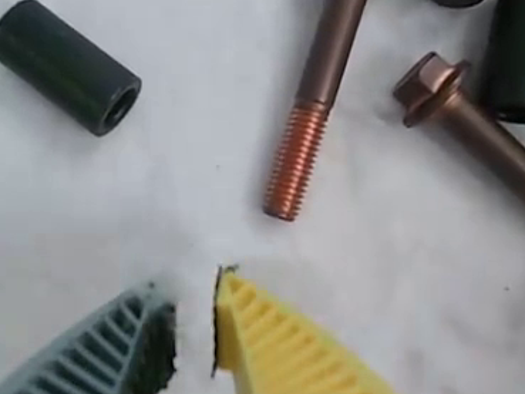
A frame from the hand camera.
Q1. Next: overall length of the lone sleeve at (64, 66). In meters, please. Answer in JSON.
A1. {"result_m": 0.038}

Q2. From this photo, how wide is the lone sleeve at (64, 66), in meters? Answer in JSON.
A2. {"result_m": 0.018}

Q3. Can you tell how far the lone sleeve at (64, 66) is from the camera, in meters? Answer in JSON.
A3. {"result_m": 0.157}

